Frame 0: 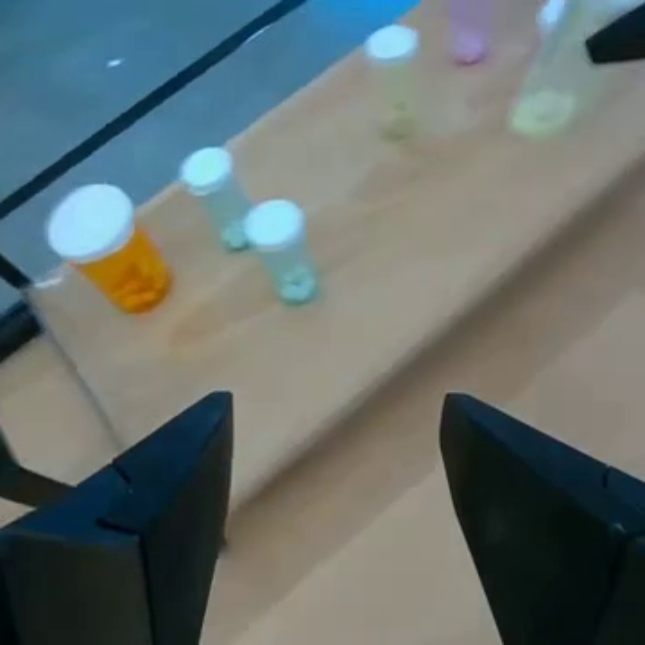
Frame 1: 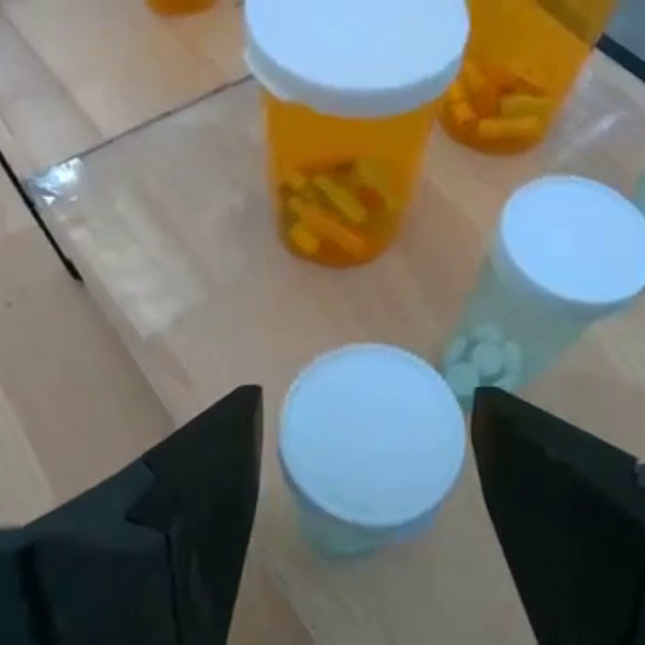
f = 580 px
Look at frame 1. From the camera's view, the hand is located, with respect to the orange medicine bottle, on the left.
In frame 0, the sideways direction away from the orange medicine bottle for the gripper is right.
